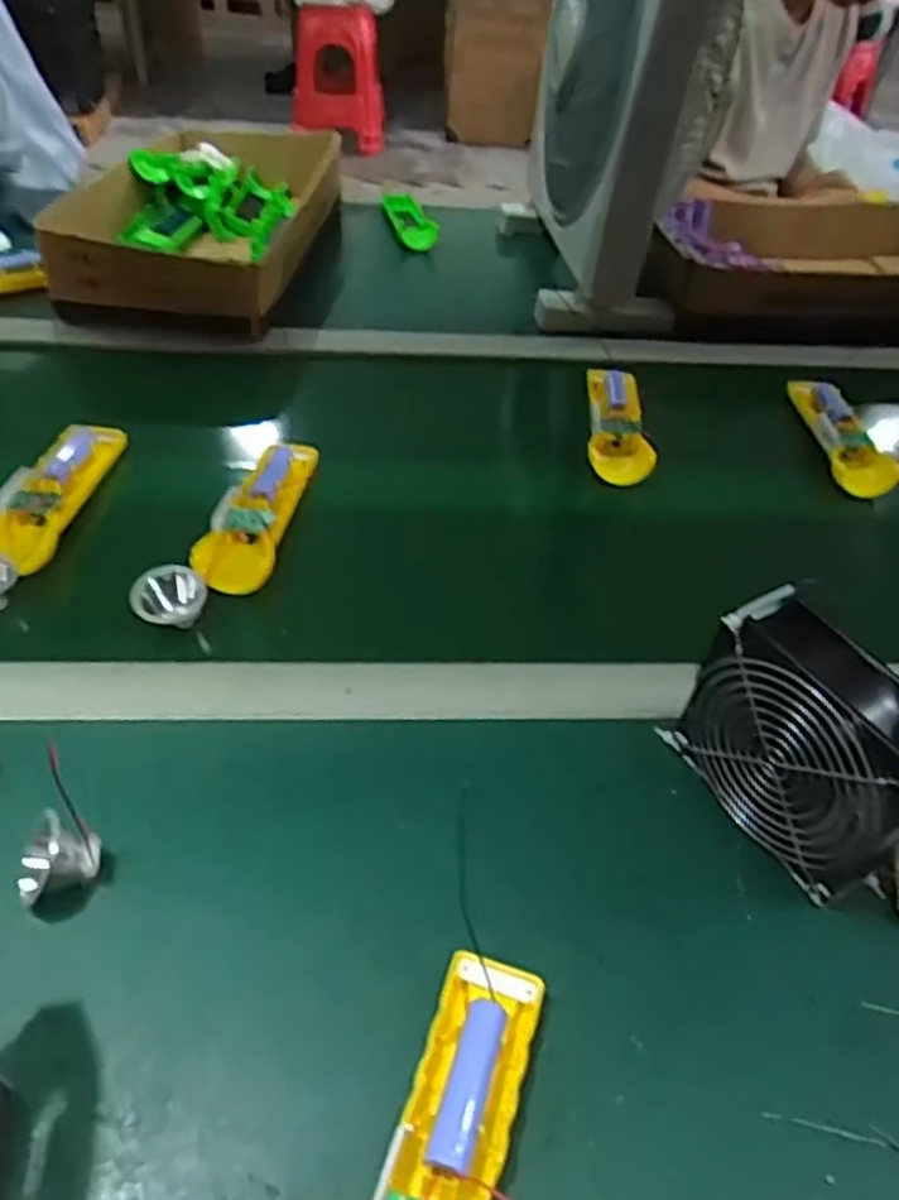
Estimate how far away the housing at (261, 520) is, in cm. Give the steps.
Edges: (292, 443), (216, 593)
Actual size ≈ 12.6 cm
Size in pixels = √((292 − 216)² + (593 − 443)²) = 168 px
Focal length ≈ 830 px
Distance = focal length × actual size / size in pixels = 830 × 12.6 / 168 = 62.2 cm
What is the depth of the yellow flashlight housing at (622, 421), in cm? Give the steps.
Edges: (619, 370), (620, 488)
Actual size ≈ 10.6 cm
Size in pixels = √((620 − 619)² + (488 − 370)²) = 118 px
Distance = focal length × actual size / size in pixels = 830 × 10.6 / 118 = 74.6 cm
